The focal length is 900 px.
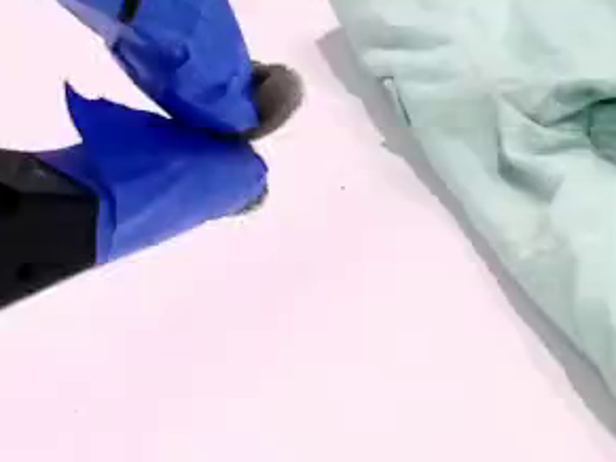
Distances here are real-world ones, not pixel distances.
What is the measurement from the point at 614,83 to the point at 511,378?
6.5 cm

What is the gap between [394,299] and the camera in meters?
0.179

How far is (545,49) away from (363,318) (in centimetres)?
9.4

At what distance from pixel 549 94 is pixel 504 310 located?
0.049 m

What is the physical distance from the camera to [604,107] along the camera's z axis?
178 millimetres

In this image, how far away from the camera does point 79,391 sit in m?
0.184

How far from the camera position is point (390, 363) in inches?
6.43

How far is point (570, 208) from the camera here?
6.46 inches

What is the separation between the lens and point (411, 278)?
183 millimetres

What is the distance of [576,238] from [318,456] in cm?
6.0

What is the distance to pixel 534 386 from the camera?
149mm

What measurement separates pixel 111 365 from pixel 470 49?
0.115 metres

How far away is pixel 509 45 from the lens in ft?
0.752

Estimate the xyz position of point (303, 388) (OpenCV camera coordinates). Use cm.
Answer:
(-0.1, 3.1, 16.5)

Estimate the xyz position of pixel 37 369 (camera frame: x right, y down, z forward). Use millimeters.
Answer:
(-56, 31, 194)

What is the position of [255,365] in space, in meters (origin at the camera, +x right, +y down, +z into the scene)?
(-0.010, 0.028, 0.174)

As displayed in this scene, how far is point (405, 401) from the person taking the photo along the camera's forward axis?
155mm
